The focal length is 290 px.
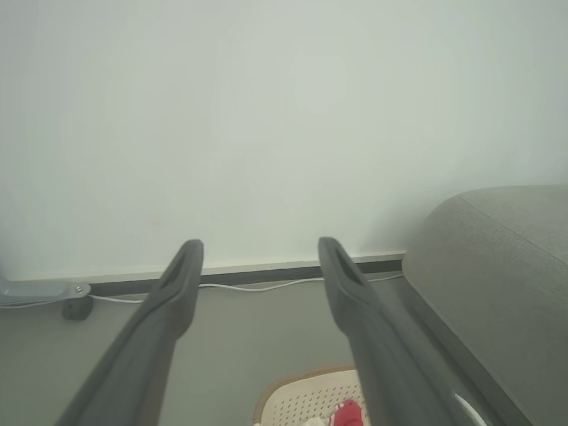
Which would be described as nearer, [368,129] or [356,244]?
[368,129]

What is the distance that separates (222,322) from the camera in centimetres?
66.5

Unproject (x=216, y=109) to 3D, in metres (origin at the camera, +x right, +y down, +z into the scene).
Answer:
(-0.123, -0.191, 0.534)

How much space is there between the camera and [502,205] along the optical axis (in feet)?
1.814

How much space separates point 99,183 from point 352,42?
54.8cm

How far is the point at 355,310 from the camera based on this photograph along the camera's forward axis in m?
0.079

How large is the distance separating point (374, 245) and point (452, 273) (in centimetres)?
27.6

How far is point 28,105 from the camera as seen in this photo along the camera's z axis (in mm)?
447

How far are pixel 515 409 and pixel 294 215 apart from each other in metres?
0.536

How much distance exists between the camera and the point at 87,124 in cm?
48.9

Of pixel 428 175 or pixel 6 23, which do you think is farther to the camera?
pixel 428 175

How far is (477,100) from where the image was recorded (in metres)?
0.661

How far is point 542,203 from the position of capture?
0.539 meters

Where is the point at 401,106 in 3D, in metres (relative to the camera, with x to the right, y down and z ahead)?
(0.247, -0.224, 0.624)

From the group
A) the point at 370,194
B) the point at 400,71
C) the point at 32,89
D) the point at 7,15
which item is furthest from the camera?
the point at 370,194

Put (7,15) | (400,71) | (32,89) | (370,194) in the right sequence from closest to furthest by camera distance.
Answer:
(7,15), (32,89), (400,71), (370,194)

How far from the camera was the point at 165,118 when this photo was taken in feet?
1.701

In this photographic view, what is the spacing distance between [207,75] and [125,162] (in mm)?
228

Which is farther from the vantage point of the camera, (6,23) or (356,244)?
(356,244)

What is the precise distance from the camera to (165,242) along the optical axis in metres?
0.660

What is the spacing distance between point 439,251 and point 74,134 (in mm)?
741

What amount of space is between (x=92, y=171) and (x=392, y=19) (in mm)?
621

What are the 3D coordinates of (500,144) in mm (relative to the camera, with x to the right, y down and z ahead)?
(547, -174, 749)
